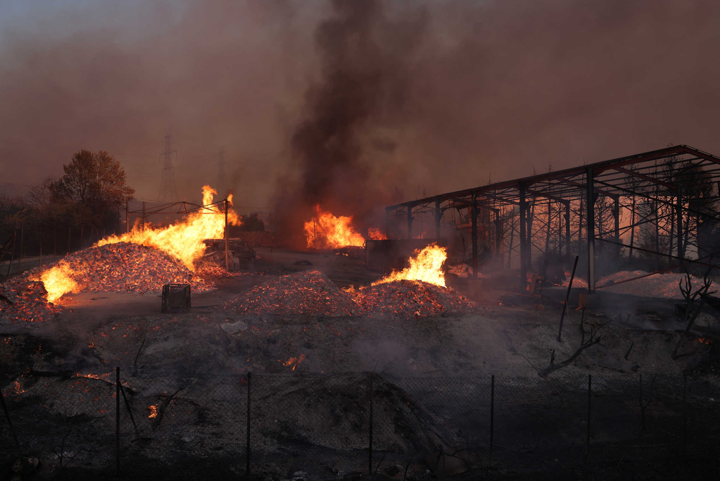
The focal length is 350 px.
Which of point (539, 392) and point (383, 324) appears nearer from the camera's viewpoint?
point (539, 392)

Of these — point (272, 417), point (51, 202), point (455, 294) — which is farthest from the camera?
point (51, 202)

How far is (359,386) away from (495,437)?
9.84 ft

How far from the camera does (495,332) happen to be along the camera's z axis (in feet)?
39.5

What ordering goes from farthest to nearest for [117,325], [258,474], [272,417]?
[117,325], [272,417], [258,474]

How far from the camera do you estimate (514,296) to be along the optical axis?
17.4m

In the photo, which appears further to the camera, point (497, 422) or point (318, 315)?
point (318, 315)

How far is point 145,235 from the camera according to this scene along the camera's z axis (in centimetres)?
2911

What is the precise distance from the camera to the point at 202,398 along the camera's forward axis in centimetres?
807

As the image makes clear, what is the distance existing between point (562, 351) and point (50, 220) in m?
52.4

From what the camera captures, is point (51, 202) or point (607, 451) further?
point (51, 202)

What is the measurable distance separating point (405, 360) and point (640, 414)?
5751 millimetres

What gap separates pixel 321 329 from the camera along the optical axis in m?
11.8

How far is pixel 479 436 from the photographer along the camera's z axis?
24.4 feet

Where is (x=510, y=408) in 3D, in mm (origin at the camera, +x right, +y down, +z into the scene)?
(3668, 4078, 8554)

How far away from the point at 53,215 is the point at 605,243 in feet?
190

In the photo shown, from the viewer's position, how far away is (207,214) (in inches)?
1251

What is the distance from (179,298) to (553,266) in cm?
2399

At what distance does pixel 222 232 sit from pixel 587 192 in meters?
30.4

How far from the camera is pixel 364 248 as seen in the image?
124 ft

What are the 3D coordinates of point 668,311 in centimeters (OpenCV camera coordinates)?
(1222, 281, 1395)

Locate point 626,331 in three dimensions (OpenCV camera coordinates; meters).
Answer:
(9.00, 3.08, 11.92)

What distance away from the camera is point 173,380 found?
29.5 ft
